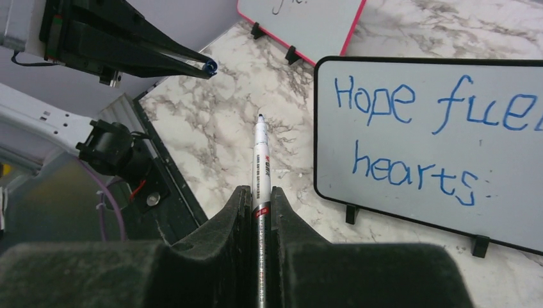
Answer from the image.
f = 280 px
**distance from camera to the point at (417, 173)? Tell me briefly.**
From the lens, the point at (417, 173) is about 34 cm away.

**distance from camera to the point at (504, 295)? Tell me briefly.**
From the lens, the point at (504, 295) is about 33 cm away.

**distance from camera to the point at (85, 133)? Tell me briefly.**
From the lens, the point at (85, 133) is about 47 cm away.

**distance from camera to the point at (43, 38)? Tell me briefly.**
From the lens, the point at (43, 38) is about 19 cm away.

